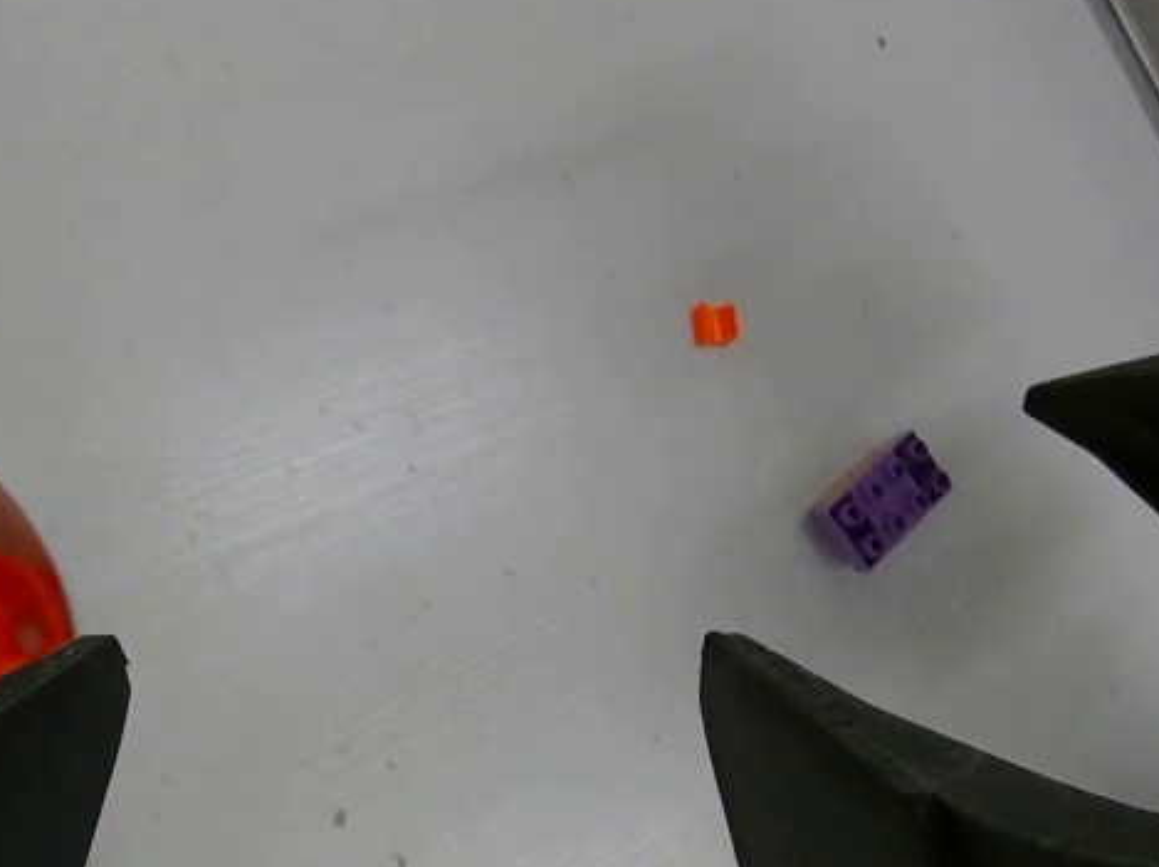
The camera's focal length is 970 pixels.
**2 centimetres wide hole, the purple brick located at (890, 492) pass or not**
no

**What's the distance from my viewpoint to the purple brick located at (890, 492)?**
40.1 centimetres

